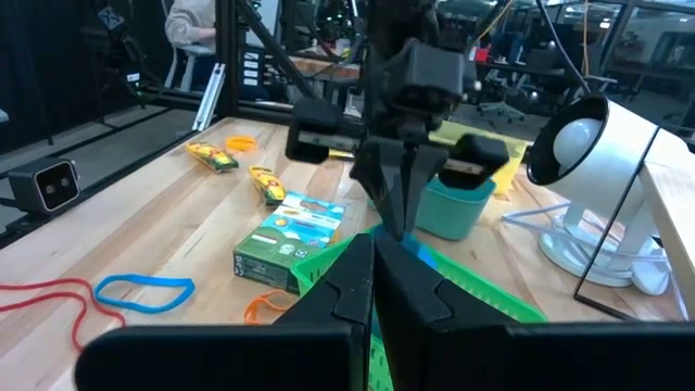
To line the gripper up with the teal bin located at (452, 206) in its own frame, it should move 11.0 cm to the right and 9.9 cm down.
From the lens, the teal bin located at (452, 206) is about 40.1 cm away.
